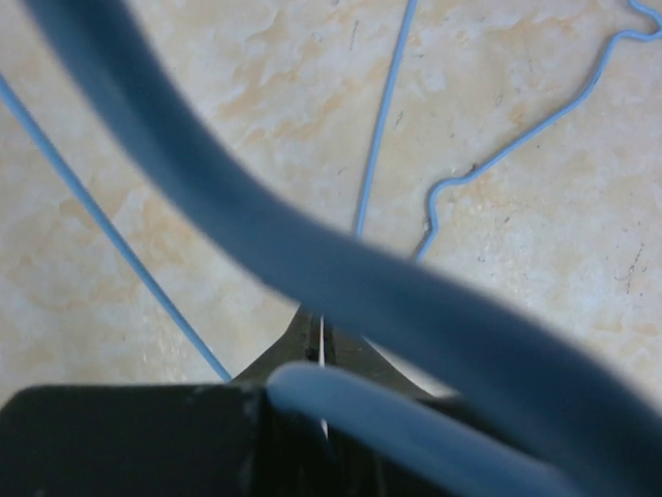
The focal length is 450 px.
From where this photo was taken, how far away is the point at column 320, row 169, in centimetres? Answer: about 26.8 centimeters
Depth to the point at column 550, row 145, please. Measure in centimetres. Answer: about 27.2 centimeters
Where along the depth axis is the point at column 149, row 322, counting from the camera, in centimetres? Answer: about 26.9 centimeters
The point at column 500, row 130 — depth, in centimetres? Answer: about 27.0 centimeters
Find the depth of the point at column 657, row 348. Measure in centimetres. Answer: about 27.9 centimeters
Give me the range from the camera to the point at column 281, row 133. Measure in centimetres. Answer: about 26.7 centimeters
